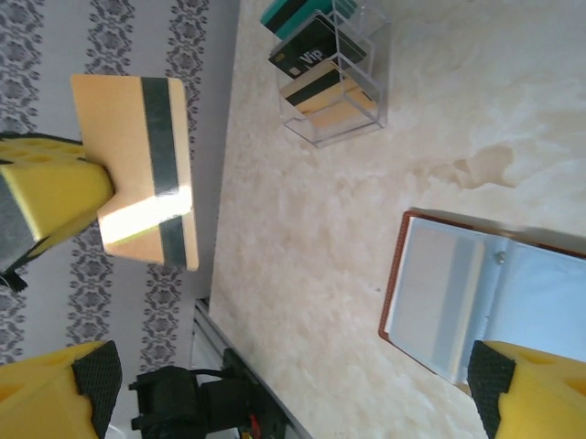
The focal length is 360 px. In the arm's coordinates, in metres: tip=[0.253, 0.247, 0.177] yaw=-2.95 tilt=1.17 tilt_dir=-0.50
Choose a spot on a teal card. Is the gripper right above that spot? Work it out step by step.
Teal card: pixel (291, 16)
Where the gripper would land: (581, 325)
Gap right in the image ≈ -0.170 m
Gap up in the image ≈ 0.265 m
Image right, in the arm's axes = (cos(yaw), sin(yaw)) = (cos(-2.95), sin(-2.95)) = (-0.982, -0.190)
Image up, in the arm's axes = (-sin(yaw), cos(yaw)) = (0.190, -0.982)
Move = gap right · image right + gap up · image up = -0.170 · (-0.982, -0.190) + 0.265 · (0.190, -0.982) = (0.217, -0.228) m
New position = tip + move = (0.253, 0.247) + (0.217, -0.228) = (0.470, 0.019) m
Length of the move = √(0.217² + (-0.228)²) = 0.315 m
Lined up (within 0.02 m)? 0.315 ≥ 0.02, so no
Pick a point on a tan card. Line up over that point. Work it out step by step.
Tan card: pixel (341, 113)
Where the gripper would land: (581, 325)
Gap right in the image ≈ -0.168 m
Gap up in the image ≈ 0.179 m
Image right, in the arm's axes = (cos(yaw), sin(yaw)) = (cos(-2.95), sin(-2.95)) = (-0.982, -0.190)
Image up, in the arm's axes = (-sin(yaw), cos(yaw)) = (0.190, -0.982)
Move = gap right · image right + gap up · image up = -0.168 · (-0.982, -0.190) + 0.179 · (0.190, -0.982) = (0.199, -0.144) m
New position = tip + move = (0.253, 0.247) + (0.199, -0.144) = (0.452, 0.103) m
Length of the move = √(0.199² + (-0.144)²) = 0.246 m
Lined up before the move (within 0.02 m)? 0.246 ≥ 0.02, so no
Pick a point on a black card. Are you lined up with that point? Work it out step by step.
Black card: pixel (316, 54)
Where the gripper would land: (581, 325)
Gap right in the image ≈ -0.159 m
Gap up in the image ≈ 0.225 m
Image right, in the arm's axes = (cos(yaw), sin(yaw)) = (cos(-2.95), sin(-2.95)) = (-0.982, -0.190)
Image up, in the arm's axes = (-sin(yaw), cos(yaw)) = (0.190, -0.982)
Move = gap right · image right + gap up · image up = -0.159 · (-0.982, -0.190) + 0.225 · (0.190, -0.982) = (0.199, -0.191) m
New position = tip + move = (0.253, 0.247) + (0.199, -0.191) = (0.452, 0.056) m
Length of the move = √(0.199² + (-0.191)²) = 0.276 m
Lined up (within 0.02 m)? 0.276 ≥ 0.02, so no
